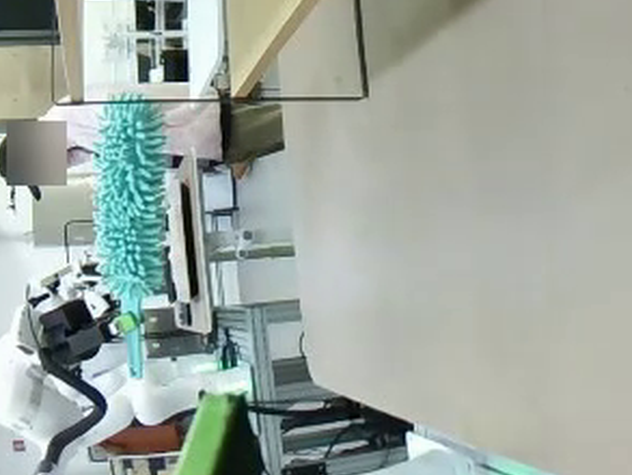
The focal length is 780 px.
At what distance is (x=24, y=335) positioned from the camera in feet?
3.760

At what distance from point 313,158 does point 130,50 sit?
4155 mm

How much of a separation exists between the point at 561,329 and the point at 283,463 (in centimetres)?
204.4

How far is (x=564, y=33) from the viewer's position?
0.510m

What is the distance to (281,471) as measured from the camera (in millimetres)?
2431

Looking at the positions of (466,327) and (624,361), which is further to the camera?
(466,327)

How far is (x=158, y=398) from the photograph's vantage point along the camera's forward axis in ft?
7.679

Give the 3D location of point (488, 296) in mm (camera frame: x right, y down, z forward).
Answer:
(148, 53, 658)

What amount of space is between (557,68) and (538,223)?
0.120 metres

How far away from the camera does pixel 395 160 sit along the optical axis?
83.9 cm

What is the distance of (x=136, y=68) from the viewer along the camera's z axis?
4981 millimetres

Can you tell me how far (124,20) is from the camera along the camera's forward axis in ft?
16.208

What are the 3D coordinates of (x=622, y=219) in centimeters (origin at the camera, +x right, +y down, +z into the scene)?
(19.6, -1.0, 47.1)

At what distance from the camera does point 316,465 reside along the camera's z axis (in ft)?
8.148

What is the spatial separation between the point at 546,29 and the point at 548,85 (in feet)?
0.136

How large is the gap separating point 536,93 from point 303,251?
71.9cm

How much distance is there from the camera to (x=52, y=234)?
590.3 centimetres

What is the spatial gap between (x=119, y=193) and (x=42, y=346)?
12.33 inches

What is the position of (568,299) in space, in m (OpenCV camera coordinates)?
(0.181, 0.047, 0.539)

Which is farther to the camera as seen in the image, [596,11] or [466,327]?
[466,327]
